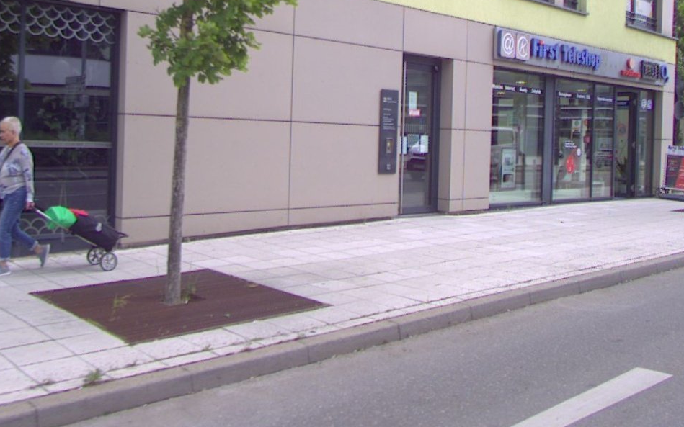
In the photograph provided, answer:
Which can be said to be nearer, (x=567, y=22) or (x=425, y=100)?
(x=425, y=100)

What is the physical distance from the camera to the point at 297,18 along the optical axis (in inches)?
409

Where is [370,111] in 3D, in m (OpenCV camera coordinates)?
(0.46, -1.60, 11.59)

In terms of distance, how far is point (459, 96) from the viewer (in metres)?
13.2

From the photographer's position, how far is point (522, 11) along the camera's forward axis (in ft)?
47.2

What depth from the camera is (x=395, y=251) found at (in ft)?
30.5

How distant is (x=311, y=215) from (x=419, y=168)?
437cm

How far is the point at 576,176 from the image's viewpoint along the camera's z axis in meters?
17.8

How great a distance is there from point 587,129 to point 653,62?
9.05 ft

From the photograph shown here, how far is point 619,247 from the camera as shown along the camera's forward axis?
34.3ft

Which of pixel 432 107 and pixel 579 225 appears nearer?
pixel 579 225

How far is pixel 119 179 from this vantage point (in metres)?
8.71

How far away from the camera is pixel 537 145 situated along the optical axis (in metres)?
16.1

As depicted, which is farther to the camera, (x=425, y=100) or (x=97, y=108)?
(x=425, y=100)

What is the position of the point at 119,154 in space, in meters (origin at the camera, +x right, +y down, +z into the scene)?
(-2.78, -0.70, 8.72)

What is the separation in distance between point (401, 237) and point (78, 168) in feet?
15.1

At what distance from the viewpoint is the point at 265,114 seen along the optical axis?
10111 mm

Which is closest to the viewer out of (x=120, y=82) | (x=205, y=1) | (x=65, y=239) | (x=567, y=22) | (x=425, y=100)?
(x=205, y=1)

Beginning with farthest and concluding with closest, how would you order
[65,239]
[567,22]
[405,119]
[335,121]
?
[567,22] > [405,119] > [335,121] > [65,239]

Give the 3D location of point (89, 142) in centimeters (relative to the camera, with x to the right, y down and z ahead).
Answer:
(-310, -82, 850)

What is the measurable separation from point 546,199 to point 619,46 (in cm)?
439

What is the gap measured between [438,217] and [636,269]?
4049 millimetres

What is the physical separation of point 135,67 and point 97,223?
2151 mm
